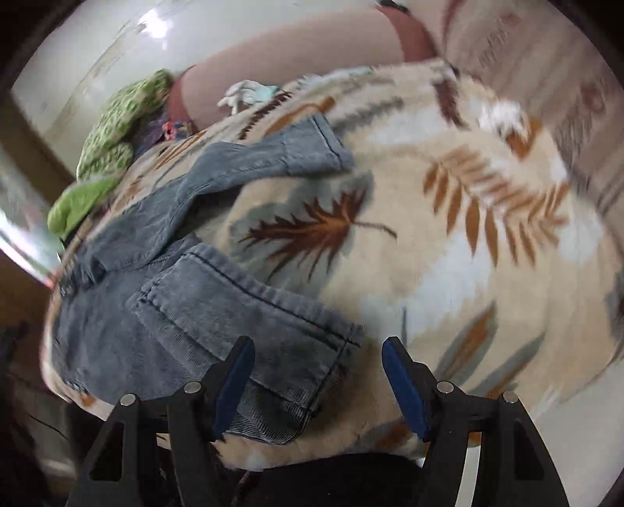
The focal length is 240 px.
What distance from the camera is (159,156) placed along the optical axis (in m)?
0.283

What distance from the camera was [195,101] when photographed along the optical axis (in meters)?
0.383

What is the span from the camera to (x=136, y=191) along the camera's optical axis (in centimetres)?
25.6

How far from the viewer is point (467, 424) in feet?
0.158

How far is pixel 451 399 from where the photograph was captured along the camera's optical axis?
0.058m

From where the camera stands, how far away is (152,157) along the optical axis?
30.6cm

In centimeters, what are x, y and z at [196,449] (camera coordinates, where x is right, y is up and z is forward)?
(-3.0, -4.3, 4.2)

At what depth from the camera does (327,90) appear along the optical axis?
0.561 ft

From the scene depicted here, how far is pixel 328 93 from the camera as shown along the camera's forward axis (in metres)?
0.167

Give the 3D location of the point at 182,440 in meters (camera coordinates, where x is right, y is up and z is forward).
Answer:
(-0.035, -0.043, 0.044)

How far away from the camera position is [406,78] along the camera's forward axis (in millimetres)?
139

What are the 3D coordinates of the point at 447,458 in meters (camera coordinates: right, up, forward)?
(0.032, -0.045, 0.039)
